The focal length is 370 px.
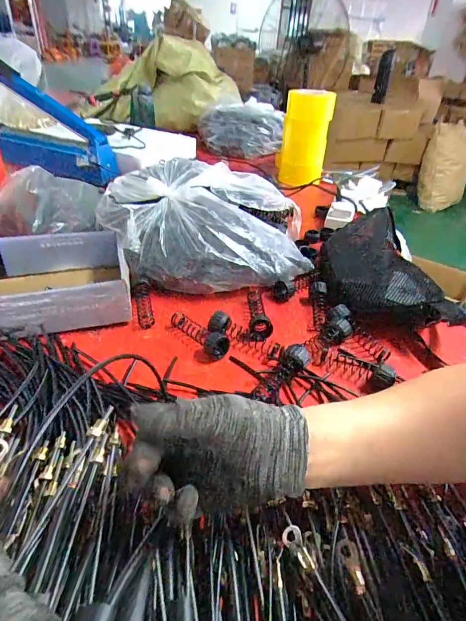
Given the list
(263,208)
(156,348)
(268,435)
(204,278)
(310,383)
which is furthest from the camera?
(263,208)

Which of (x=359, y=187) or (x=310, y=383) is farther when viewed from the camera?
(x=359, y=187)

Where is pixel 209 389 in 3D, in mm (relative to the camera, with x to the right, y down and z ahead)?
(-27, 93, 433)

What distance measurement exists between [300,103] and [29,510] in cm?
98.6

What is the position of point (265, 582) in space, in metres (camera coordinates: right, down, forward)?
(0.023, 0.193, 0.264)

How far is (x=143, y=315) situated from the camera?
20.51 inches

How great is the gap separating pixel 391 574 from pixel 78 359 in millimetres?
384

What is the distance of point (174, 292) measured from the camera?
0.580 meters

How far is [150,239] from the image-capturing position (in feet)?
1.880

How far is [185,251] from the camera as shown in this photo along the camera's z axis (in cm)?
55.5

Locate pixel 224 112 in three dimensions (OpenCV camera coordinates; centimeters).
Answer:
(-2.6, -63.8, 119.4)

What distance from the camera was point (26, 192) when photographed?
717 millimetres

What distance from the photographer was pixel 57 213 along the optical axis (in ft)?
2.215

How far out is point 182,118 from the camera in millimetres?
1333

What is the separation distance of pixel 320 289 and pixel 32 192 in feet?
1.879

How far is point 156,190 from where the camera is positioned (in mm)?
631

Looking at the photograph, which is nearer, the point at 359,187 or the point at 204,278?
the point at 204,278

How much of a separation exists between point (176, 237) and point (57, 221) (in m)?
0.256

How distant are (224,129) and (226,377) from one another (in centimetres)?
100.2

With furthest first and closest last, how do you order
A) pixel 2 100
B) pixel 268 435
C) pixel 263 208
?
pixel 2 100
pixel 263 208
pixel 268 435

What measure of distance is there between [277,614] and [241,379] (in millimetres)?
236

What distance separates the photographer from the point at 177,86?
1.388 metres

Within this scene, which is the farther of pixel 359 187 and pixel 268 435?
pixel 359 187
